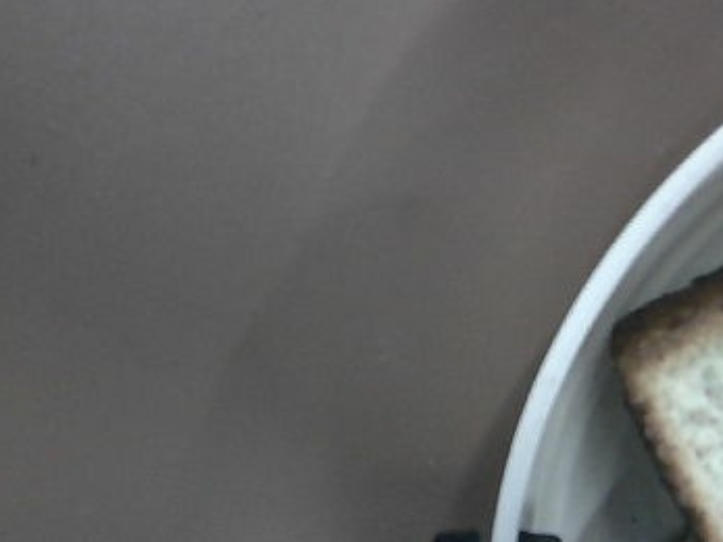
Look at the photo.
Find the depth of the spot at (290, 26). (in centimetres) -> ~14.9 centimetres.
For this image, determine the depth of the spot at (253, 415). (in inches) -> ~6.7 inches.
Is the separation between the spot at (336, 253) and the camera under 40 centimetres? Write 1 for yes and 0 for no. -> 1
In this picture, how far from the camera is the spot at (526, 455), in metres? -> ~0.149 metres.
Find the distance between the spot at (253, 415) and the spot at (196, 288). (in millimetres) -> ~25 millimetres.
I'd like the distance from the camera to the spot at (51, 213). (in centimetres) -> ~15.7 centimetres.
